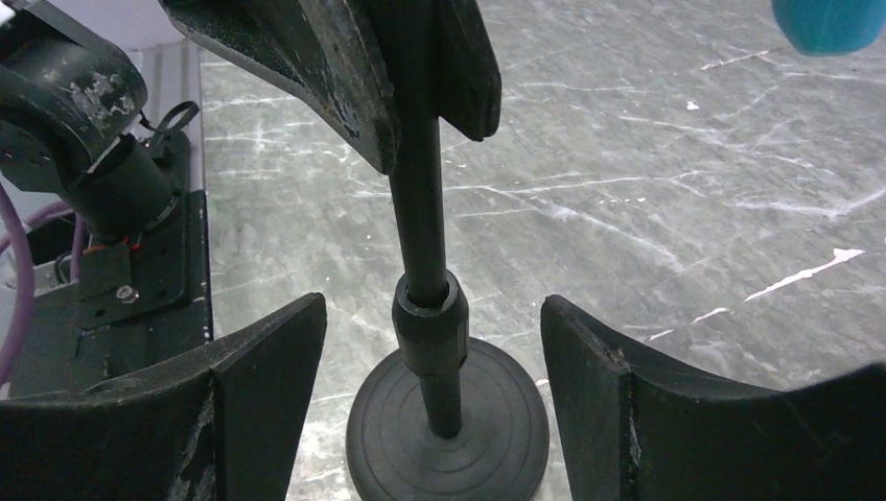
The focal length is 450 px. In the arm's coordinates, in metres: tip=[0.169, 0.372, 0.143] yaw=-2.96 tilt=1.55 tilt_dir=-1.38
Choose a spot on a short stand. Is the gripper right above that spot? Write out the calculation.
Short stand: pixel (447, 425)
Going straight down, the gripper lands at: (433, 305)
Offset right in the image ≈ -0.003 m
Offset up in the image ≈ -0.007 m
Image right, in the arm's axes = (cos(yaw), sin(yaw)) = (cos(-2.96), sin(-2.96)) = (-0.984, -0.181)
Image up, in the arm's axes = (-sin(yaw), cos(yaw)) = (0.181, -0.984)
Move = offset right · image right + offset up · image up = -0.003 · (-0.984, -0.181) + (-0.007) · (0.181, -0.984) = (0.002, 0.007) m
New position = tip + move = (0.169, 0.372) + (0.002, 0.007) = (0.171, 0.379) m
Distance to move = √(0.002² + 0.007²) = 0.007 m
Lined up (within 0.02 m)? 0.007 < 0.02, so yes
